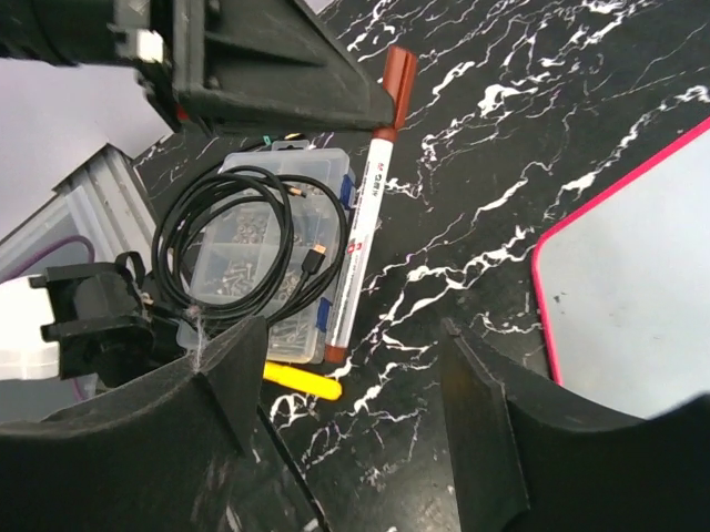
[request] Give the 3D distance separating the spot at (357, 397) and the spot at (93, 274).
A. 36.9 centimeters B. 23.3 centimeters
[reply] B
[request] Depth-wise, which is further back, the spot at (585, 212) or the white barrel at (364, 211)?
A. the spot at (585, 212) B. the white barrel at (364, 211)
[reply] A
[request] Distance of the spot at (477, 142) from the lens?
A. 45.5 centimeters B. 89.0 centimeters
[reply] A
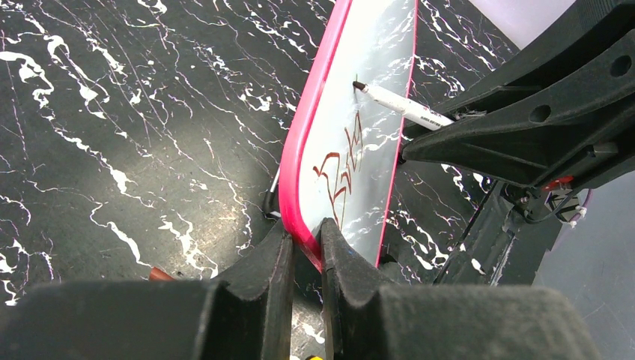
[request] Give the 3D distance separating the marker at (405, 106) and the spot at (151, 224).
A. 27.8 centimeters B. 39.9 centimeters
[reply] A
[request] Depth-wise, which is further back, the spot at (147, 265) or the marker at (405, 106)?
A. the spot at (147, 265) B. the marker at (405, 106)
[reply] A
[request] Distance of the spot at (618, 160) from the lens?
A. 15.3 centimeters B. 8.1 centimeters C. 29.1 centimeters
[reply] A
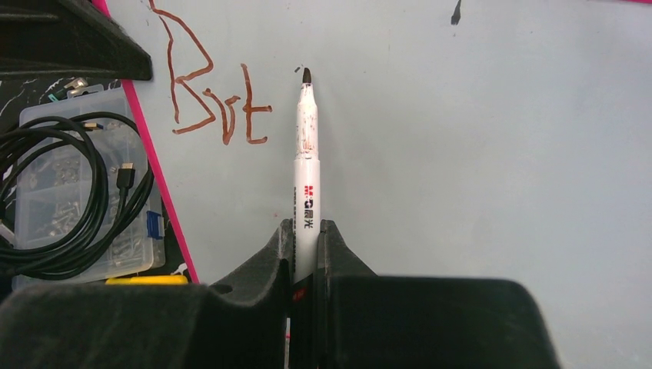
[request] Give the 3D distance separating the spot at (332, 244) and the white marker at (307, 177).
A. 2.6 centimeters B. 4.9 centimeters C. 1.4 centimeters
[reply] A
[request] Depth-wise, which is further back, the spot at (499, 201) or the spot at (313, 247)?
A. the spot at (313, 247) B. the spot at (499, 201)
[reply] B
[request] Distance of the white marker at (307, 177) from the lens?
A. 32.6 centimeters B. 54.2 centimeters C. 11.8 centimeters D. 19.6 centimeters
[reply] C
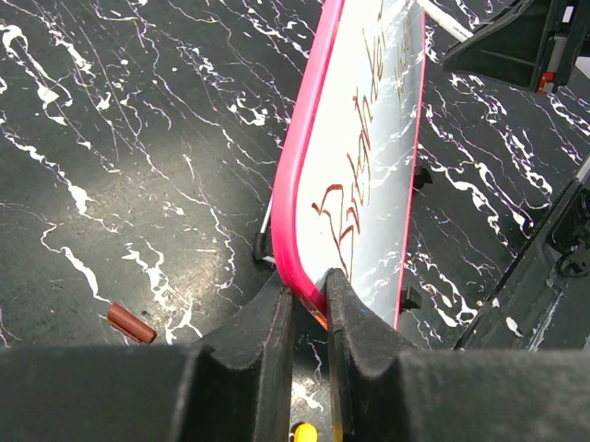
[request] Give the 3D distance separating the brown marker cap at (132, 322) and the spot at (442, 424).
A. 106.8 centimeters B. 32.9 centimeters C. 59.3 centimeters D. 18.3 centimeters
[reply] B
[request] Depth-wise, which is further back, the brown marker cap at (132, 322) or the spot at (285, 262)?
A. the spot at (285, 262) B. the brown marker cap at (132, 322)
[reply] B
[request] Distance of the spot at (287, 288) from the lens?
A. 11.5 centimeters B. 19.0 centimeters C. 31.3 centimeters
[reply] A
